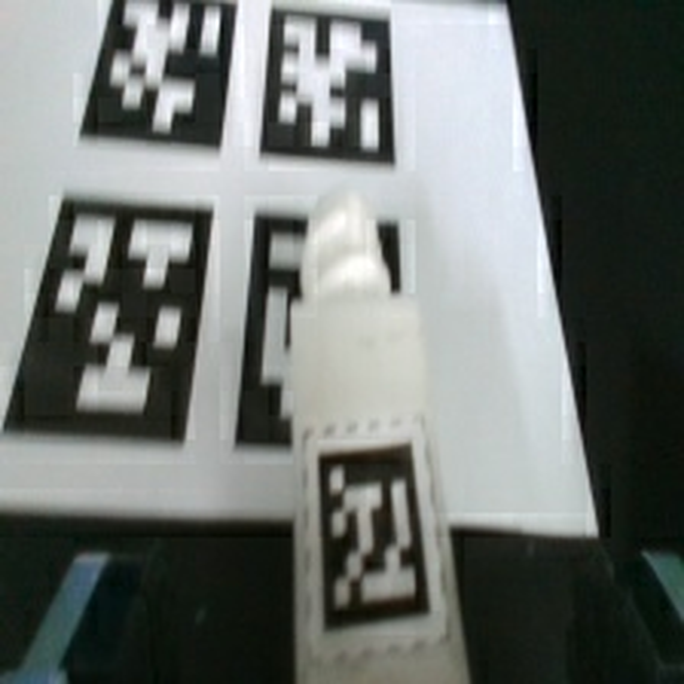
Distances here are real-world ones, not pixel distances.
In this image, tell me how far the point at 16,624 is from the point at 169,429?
4.2cm

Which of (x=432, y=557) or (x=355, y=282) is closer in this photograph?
(x=432, y=557)

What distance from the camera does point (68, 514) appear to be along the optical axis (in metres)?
0.122

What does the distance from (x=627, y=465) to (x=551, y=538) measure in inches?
1.12

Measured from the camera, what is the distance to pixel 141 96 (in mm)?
173

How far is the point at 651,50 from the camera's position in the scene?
0.666ft

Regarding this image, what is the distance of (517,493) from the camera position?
0.431ft

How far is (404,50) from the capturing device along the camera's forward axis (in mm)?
191

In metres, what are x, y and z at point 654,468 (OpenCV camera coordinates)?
(0.087, 0.021, 0.137)

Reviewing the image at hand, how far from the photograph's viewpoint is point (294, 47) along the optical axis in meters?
0.187

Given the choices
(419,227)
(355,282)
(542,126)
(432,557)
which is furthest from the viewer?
(542,126)

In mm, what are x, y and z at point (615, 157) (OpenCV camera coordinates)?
(99, -37, 179)

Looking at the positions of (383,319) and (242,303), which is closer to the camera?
(383,319)

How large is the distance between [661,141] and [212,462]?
176 mm

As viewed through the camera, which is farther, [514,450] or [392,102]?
[392,102]

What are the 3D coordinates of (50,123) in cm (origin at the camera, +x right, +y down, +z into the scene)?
(-10.2, -4.1, 16.6)

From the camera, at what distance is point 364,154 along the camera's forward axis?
0.561ft

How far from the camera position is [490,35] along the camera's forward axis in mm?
199

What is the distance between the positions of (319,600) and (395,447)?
0.024 metres

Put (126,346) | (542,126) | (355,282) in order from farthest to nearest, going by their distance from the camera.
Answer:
(542,126) → (126,346) → (355,282)

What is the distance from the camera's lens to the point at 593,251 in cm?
16.3

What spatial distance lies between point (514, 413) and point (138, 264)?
0.379ft

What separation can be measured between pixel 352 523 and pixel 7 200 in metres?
0.132
